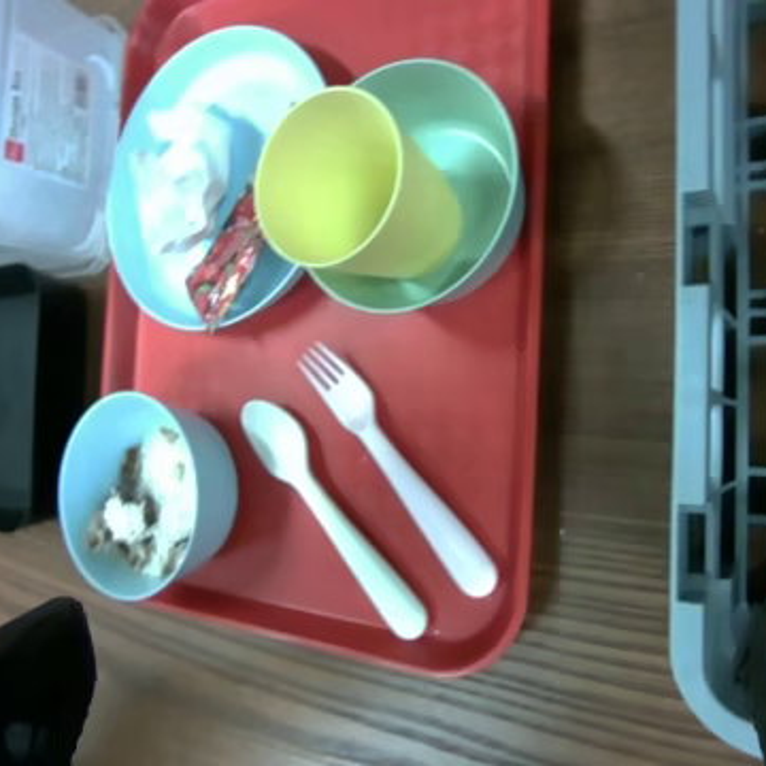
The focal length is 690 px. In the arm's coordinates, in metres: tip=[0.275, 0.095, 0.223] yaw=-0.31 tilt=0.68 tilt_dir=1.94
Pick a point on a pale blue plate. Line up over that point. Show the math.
Pale blue plate: pixel (245, 71)
Going straight down, the gripper lands at: (657, 501)
Error right in the image ≈ -0.237 m
Error up in the image ≈ 0.252 m
Image right, in the arm's axes = (cos(yaw), sin(yaw)) = (cos(-0.31), sin(-0.31)) = (0.952, -0.305)
Image up, in the arm's axes = (-sin(yaw), cos(yaw)) = (0.305, 0.952)
Move = error right * image right + error up * image up = -0.237 * (0.952, -0.305) + 0.252 * (0.305, 0.952) = (-0.149, 0.312) m
Goal = tip + move = (0.275, 0.095) + (-0.149, 0.312) = (0.126, 0.407) m
Length of the move = sqrt((-0.149)^2 + 0.312^2) = 0.346 m
Lined up to begin with (within 0.02 m)? 0.346 >= 0.02, so no
